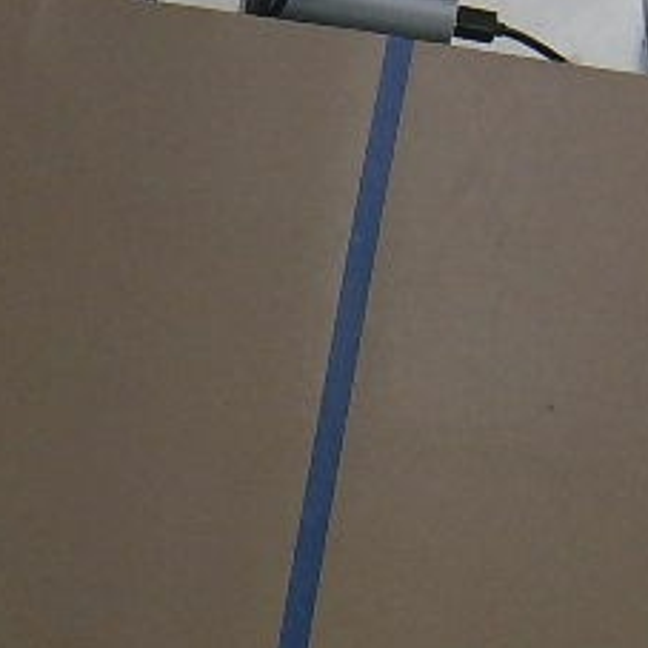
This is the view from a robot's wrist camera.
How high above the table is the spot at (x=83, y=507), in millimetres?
0

